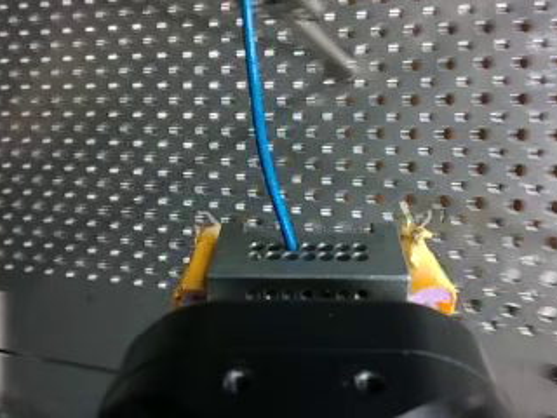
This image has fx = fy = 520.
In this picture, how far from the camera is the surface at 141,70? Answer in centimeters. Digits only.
37.9
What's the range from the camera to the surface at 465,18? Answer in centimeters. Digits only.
30.0
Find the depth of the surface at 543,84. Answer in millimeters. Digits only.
286
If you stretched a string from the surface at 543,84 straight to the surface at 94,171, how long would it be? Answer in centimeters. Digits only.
31.1
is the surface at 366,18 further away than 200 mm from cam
Yes.
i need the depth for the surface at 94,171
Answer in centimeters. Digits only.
40.2
